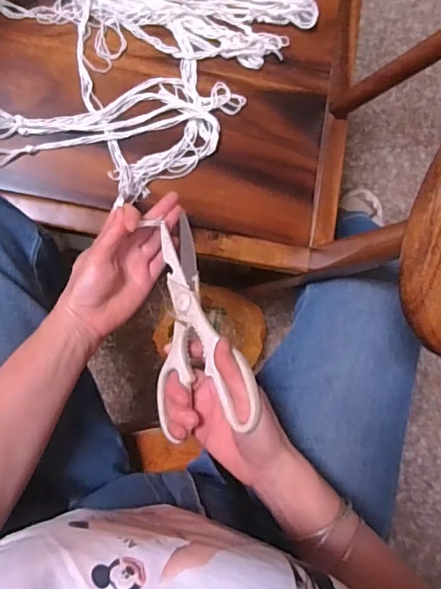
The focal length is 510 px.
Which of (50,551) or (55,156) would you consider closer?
(50,551)

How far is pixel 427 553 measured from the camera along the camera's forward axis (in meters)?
1.074

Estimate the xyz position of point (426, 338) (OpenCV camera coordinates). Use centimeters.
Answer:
(14.8, 2.9, 40.1)

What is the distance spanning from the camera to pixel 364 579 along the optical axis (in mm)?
402

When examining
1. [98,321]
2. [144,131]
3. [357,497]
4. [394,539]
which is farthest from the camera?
[394,539]

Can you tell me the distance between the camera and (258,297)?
105.5 centimetres

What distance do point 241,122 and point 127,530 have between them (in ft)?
1.553

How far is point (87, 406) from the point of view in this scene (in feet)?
1.713

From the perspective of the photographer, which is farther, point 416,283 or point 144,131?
point 144,131

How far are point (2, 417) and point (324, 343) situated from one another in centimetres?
32.9

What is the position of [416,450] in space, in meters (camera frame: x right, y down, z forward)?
(0.367, 0.290, 1.076)

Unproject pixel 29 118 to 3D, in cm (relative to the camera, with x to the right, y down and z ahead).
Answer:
(-22.6, -20.9, 55.5)

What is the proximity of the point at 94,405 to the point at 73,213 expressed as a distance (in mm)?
214

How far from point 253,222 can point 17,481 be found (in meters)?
0.370

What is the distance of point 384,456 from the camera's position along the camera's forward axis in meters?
0.537

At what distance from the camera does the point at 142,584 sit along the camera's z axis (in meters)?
0.244

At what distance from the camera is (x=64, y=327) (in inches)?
17.31

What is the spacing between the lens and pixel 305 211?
61.4cm

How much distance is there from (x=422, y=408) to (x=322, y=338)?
2.046 feet

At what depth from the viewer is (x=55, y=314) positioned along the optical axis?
449 mm

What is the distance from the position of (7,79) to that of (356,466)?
56.8cm

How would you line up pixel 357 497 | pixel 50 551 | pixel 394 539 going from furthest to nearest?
1. pixel 394 539
2. pixel 357 497
3. pixel 50 551
